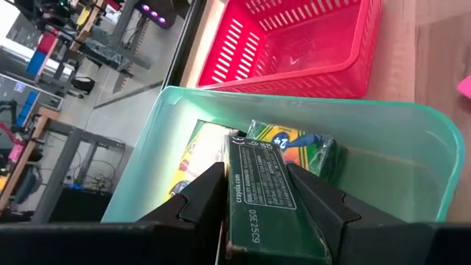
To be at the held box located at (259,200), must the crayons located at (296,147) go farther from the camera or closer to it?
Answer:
Closer
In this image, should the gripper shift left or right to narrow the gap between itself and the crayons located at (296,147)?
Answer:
Right
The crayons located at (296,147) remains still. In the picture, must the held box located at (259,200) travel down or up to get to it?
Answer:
Up
